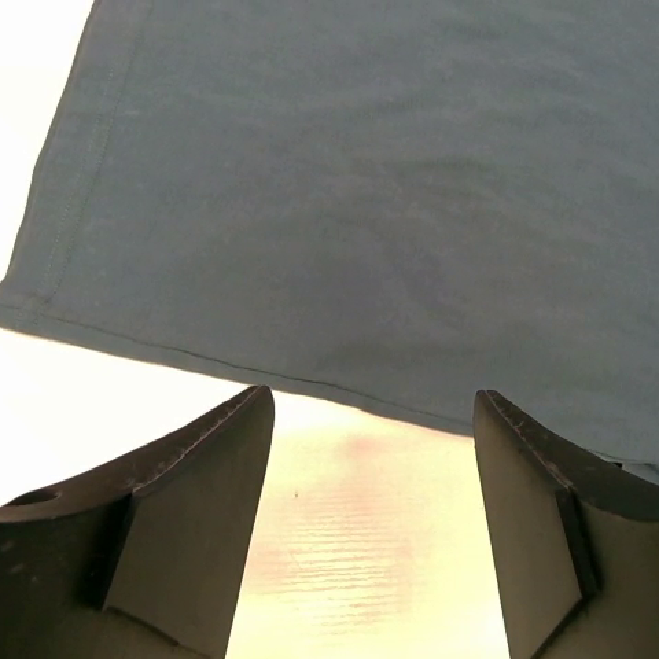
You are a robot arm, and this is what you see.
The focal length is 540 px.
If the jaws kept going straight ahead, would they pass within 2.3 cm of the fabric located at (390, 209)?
no

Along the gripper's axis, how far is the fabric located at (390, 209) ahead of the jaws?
That'd be 14.8 cm.

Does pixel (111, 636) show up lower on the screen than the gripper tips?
Yes.

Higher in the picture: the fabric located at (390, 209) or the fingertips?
The fabric located at (390, 209) is higher in the picture.

